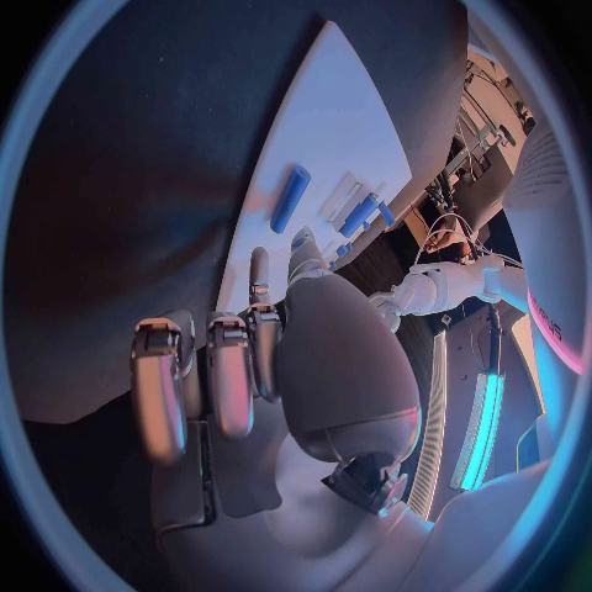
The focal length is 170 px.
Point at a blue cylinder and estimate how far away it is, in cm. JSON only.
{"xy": [291, 199], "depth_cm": 11.4}
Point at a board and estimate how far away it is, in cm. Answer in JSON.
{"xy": [326, 111], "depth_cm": 8.1}
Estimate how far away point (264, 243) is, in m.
0.171
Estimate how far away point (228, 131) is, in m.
0.067
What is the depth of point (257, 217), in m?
0.129
